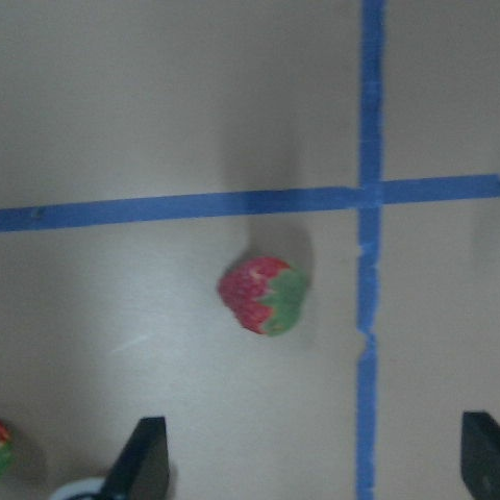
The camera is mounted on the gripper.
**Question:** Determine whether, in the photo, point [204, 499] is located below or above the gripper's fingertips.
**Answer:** below

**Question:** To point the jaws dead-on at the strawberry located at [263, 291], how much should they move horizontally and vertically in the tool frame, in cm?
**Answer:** 1.7 cm to the left, 4.0 cm up

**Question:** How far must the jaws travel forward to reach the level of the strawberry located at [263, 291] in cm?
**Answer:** 2.7 cm

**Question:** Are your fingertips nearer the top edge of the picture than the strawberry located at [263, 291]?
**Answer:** no

